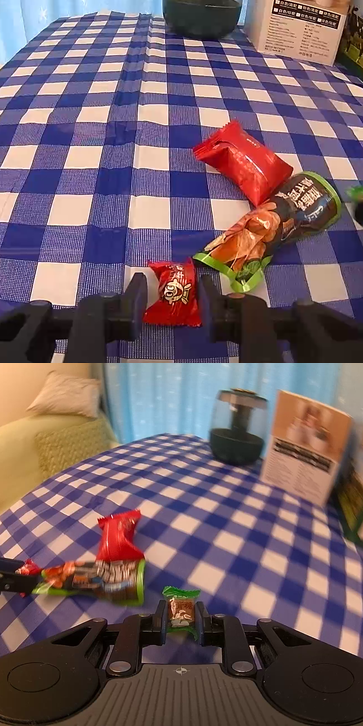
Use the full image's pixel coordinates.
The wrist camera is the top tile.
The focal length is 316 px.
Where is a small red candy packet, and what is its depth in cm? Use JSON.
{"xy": [174, 300], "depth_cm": 14.4}
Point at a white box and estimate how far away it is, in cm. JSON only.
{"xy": [302, 1], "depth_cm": 35.8}
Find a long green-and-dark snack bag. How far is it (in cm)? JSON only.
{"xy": [271, 229], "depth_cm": 17.7}
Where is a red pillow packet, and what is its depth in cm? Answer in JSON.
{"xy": [244, 161], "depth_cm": 21.5}
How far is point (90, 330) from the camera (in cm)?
7.7
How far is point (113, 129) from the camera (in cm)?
26.1
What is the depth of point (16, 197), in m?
0.21
